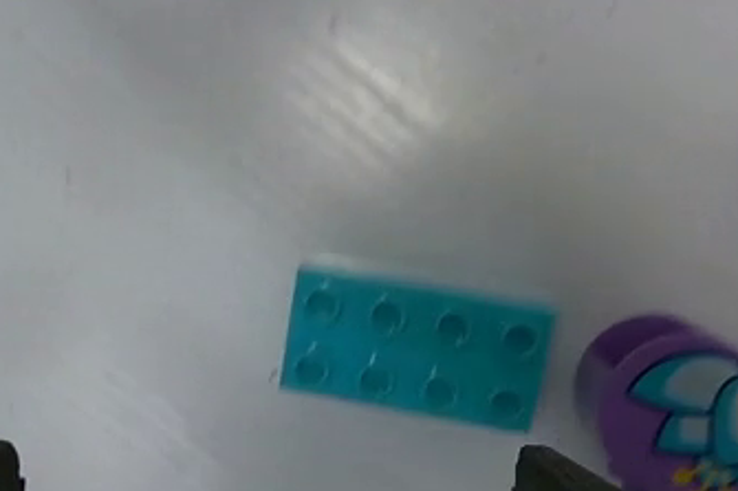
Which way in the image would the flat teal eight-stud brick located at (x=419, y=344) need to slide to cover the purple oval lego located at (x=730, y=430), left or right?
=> right
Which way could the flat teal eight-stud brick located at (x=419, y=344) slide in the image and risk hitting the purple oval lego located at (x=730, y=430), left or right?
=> right
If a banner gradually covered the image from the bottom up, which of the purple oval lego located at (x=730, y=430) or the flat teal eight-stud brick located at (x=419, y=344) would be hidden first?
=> the purple oval lego
